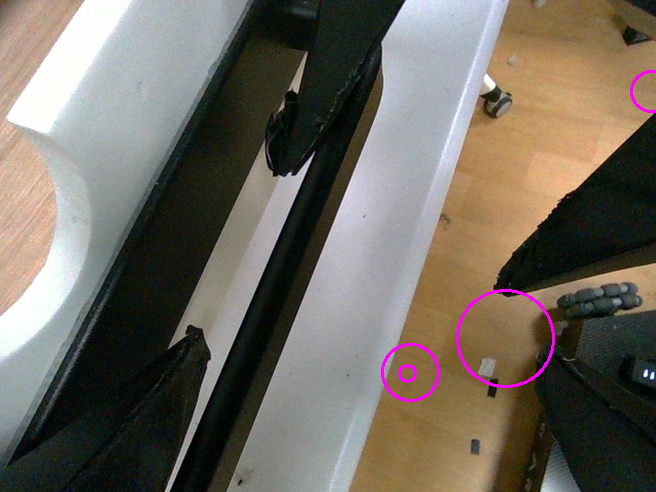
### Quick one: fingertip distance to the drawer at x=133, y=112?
7.0 cm

